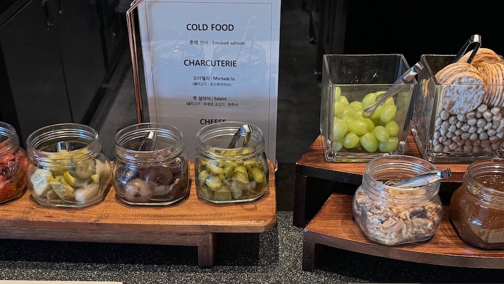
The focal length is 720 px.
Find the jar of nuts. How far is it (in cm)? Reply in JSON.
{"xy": [464, 107], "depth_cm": 89.9}
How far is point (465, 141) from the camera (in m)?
0.93
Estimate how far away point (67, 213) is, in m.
0.92
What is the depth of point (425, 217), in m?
0.86
